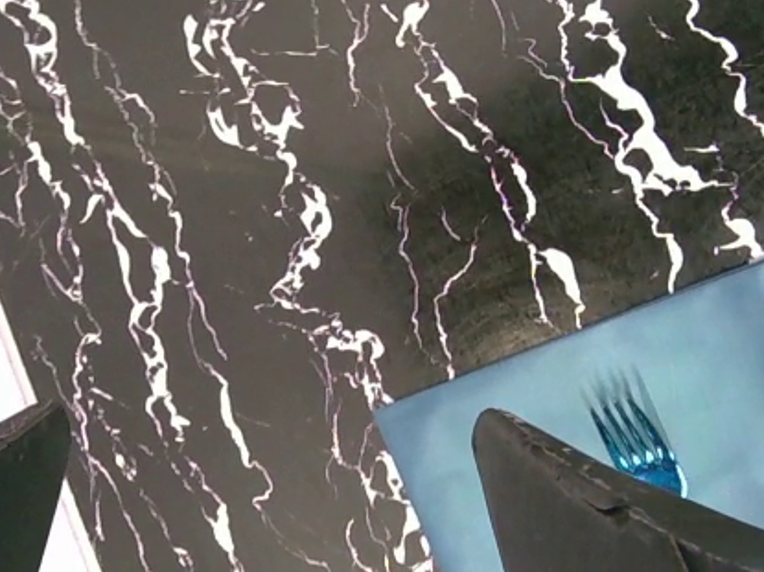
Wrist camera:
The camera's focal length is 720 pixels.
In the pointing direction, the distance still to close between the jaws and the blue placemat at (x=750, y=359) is 96mm.
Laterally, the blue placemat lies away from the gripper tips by 190mm to the right.
